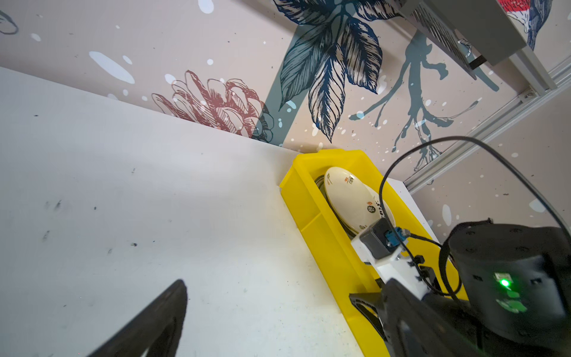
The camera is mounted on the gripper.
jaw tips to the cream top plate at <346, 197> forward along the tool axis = 28.4 centimeters
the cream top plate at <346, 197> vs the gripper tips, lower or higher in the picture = higher
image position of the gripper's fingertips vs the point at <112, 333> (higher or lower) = higher
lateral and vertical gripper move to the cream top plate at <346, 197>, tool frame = right 13.0 centimeters / down 13.7 centimeters
